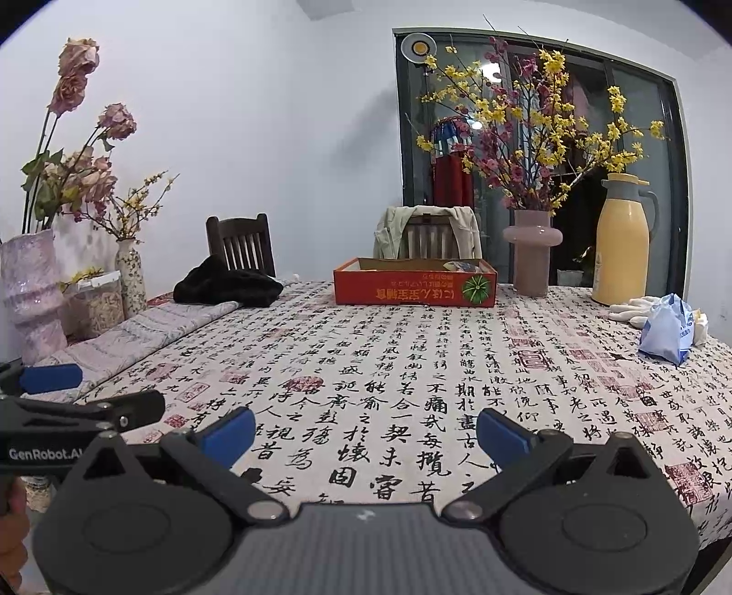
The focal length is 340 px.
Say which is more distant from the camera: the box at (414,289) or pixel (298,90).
pixel (298,90)
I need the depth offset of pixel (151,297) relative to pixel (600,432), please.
2.0 ft
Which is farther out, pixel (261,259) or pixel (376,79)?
pixel (376,79)
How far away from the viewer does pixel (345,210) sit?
6.9 ft
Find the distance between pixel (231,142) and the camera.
3.9 ft
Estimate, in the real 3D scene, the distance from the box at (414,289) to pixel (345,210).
5.3 ft
